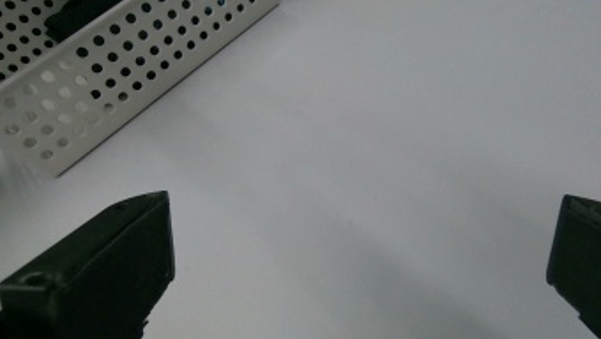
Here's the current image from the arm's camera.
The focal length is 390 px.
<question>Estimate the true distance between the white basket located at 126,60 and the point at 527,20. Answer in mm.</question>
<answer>311 millimeters.</answer>
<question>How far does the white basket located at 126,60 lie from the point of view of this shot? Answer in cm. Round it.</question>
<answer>32 centimeters.</answer>
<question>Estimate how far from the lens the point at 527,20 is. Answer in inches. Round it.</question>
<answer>11 inches.</answer>
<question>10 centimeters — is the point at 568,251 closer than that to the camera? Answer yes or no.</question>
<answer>Yes.</answer>
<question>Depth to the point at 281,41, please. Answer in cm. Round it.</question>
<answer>35 centimeters.</answer>
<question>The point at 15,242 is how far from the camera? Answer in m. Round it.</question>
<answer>0.30 meters.</answer>
